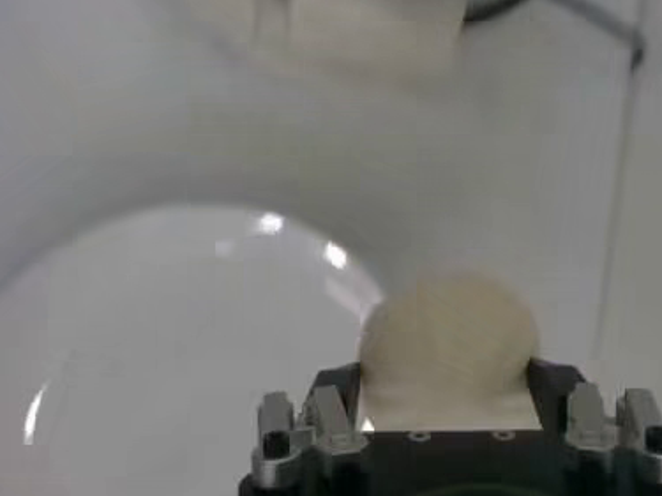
So how far away from us is the spot at [479, 235] in this picture? Approx. 0.493 meters
Give the depth of the spot at [189, 343] relative to the camera. Approx. 0.432 meters
I want to know how far the spot at [574, 105] is from the camera. Approx. 0.515 meters
What's the distance from my viewpoint to the spot at [500, 189]? Approx. 0.497 meters
Report the depth value at the spot at [120, 11]. Approx. 0.422 meters
